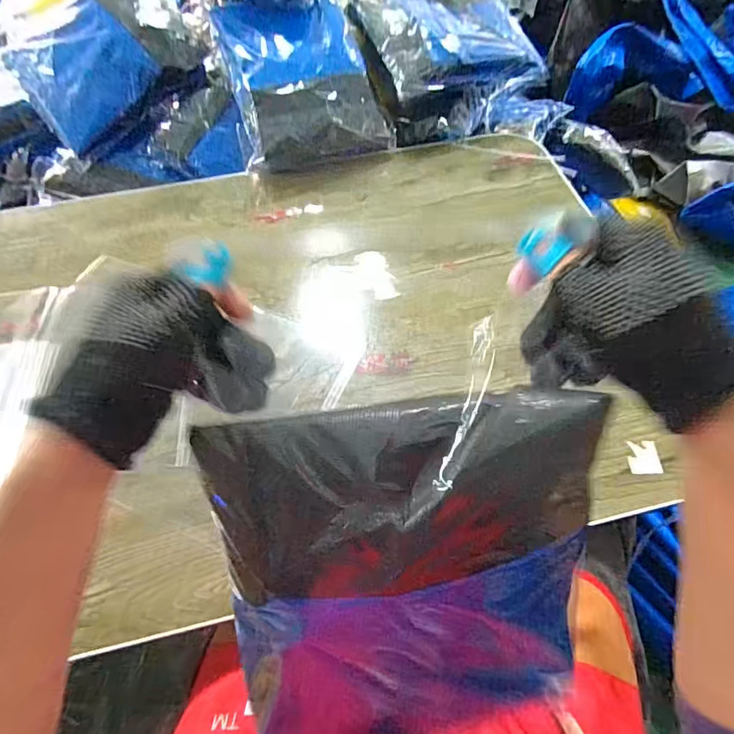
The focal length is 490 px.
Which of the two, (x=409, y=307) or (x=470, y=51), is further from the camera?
(x=470, y=51)

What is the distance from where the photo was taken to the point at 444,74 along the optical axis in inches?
27.76

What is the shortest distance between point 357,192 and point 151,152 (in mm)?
341

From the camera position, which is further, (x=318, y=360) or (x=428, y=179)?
(x=428, y=179)

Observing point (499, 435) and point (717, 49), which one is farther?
point (717, 49)

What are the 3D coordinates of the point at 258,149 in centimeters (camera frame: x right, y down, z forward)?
(-15.2, -30.7, 68.9)

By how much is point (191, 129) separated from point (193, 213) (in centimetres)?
17.2

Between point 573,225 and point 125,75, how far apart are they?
80.4 cm

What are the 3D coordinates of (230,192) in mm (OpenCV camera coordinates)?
(-192, -247, 692)

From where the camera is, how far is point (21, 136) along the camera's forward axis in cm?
89.7

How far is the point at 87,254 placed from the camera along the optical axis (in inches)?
26.46

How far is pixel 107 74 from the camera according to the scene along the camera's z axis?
765mm

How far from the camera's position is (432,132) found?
761 millimetres

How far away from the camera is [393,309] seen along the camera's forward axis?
58.5 centimetres

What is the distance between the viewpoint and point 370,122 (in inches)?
28.16

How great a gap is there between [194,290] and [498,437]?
180 millimetres

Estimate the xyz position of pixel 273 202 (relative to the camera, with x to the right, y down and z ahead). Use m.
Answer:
(-0.132, -0.233, 0.692)

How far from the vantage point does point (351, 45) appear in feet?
2.360

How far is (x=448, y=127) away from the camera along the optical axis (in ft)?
2.487

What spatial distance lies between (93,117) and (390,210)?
50.1 cm

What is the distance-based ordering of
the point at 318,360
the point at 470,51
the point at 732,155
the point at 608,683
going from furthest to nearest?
1. the point at 732,155
2. the point at 470,51
3. the point at 318,360
4. the point at 608,683

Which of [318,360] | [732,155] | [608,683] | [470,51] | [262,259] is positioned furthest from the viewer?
[732,155]

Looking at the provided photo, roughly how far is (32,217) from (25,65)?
0.259 meters
